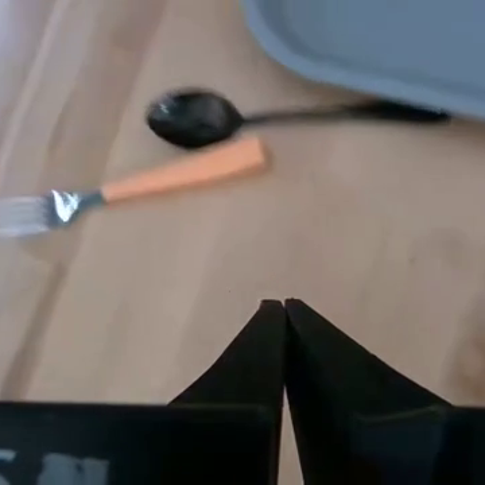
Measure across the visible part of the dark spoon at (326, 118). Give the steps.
Physical size ~ 17.4 cm
Endpoints: (147, 118), (446, 118)
Size in the image = 446 - 147 = 299 px
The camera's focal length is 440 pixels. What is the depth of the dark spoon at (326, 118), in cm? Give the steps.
Depth = focal length * physical size / size in the image = 440 * 17.4 / 299 = 25.6 cm
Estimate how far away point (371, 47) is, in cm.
24.6
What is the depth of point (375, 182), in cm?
24.0
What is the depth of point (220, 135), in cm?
26.5
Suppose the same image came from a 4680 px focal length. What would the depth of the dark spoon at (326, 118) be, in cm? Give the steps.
Depth = focal length * physical size / size in the image = 4680 * 17.4 / 299 = 272.3 cm
